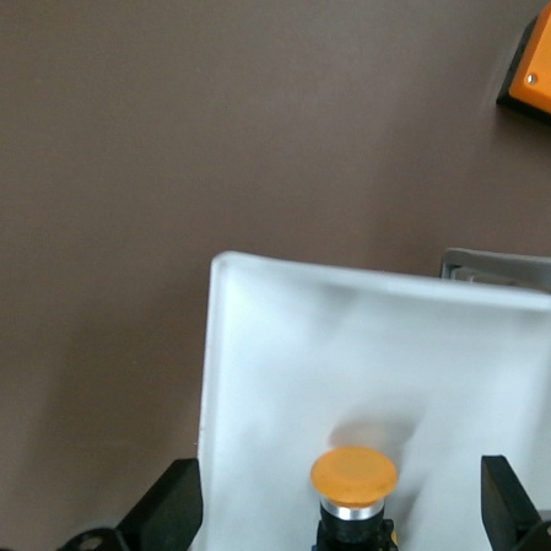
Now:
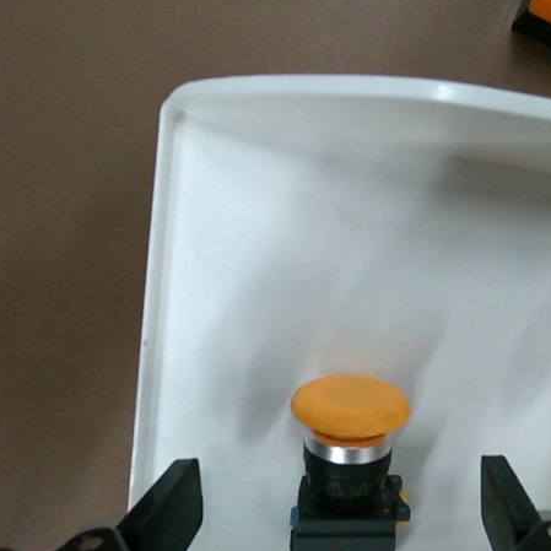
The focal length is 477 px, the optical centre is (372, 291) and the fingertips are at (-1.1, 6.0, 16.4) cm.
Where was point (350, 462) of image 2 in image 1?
[353, 518]
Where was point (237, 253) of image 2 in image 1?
[270, 360]
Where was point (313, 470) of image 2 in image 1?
[327, 522]
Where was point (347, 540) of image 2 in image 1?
out of view
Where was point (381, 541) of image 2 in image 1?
out of view
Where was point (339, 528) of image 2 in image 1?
out of view
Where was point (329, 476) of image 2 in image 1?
[338, 528]
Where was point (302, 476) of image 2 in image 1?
[319, 522]
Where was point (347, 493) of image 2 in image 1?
[352, 540]
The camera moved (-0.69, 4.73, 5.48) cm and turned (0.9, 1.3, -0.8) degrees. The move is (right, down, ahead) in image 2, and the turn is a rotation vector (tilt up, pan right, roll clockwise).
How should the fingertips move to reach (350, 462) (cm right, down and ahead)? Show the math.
Match in image 1: (353, 518)
Lens distortion: small
Without the rotation = (353, 518) rotated by (-0.9, -1.3, 0.8) degrees = (339, 527)
Disparity in y = 527 − 462 = 65 px
Pixels from centre = 527 − 291 = 236 px
Depth = (focal length × move down − pixels from centre × move ahead) ÷ disparity = (477 × 4.73 − 236 × 5.48) ÷ 65 = (2256.21 − 1293.28) ÷ 65 = 962.93 ÷ 65 = 14.8 cm
Right of the camera = (x − centre x) × depth ÷ focal length = (350 − 372) × 14.8 ÷ 477 = -0.7 cm
Down from the camera = (y − centre y) × depth ÷ focal length = (462 − 291) × 14.8 ÷ 477 = 5.3 cm
Offset = (right, down, depth) − fingertips = (-0.7, 5.3, 14.8) − (-1.1, 6.0, 16.4) = (0.4, -0.7, -1.6) cm
Between the fingers? yes
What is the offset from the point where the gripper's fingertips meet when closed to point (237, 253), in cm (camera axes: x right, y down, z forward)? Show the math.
Match in image 1: (270, 360)
Lens distortion: small
Without the rotation = (270, 360) rotated by (-0.9, -1.3, 0.8) degrees = (257, 367)
Disparity in y = 367 − 253 = 114 px
Pixels from centre = 367 − 291 = 76 px
Depth = (focal length × move down − pixels from centre × move ahead) ÷ disparity = (477 × 4.73 − 76 × 5.48) ÷ 114 = (2256.21 − 416.48) ÷ 114 = 1839.73 ÷ 114 = 16.1 cm
Right of the camera = (x − centre x) × depth ÷ focal length = (237 − 372) × 16.1 ÷ 477 = -4.6 cm
Down from the camera = (y − centre y) × depth ÷ focal length = (253 − 291) × 16.1 ÷ 477 = -1.3 cm
Offset = (right, down, depth) − fingertips = (-4.6, -1.3, 16.1) − (-1.1, 6.0, 16.4) = (-3.5, -7.3, -0.3) cm
Between the fingers? no
